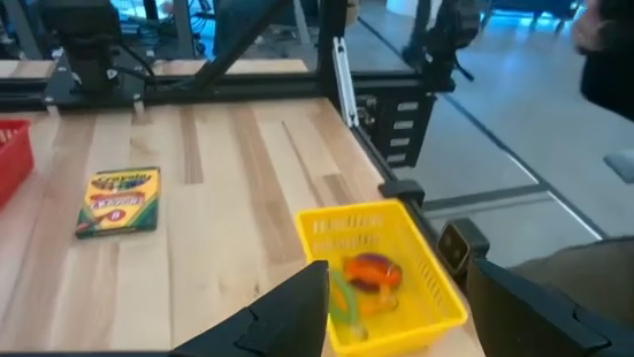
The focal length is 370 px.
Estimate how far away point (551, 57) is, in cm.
425.9
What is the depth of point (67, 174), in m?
0.44
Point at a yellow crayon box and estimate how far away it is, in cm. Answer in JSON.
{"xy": [122, 190], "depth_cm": 42.2}
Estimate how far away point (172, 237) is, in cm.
39.2
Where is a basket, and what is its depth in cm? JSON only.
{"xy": [17, 151], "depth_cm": 40.5}
